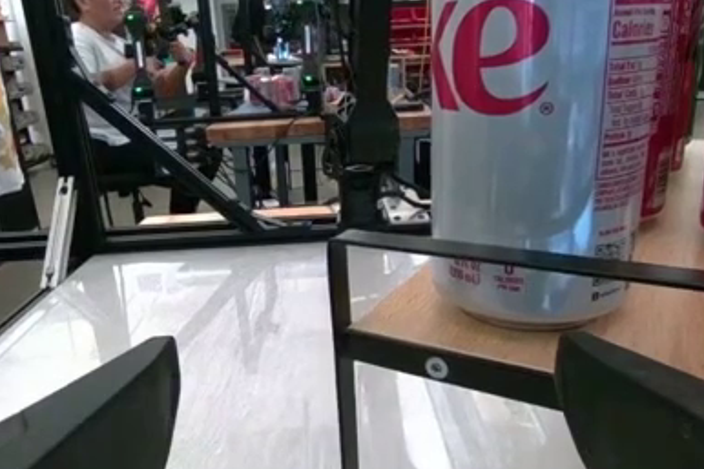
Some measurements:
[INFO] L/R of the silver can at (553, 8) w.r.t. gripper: right
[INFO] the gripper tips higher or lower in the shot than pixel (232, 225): lower
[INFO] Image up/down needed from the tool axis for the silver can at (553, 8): up
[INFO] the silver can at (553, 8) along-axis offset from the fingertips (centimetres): 6.7
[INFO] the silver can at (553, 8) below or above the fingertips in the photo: above
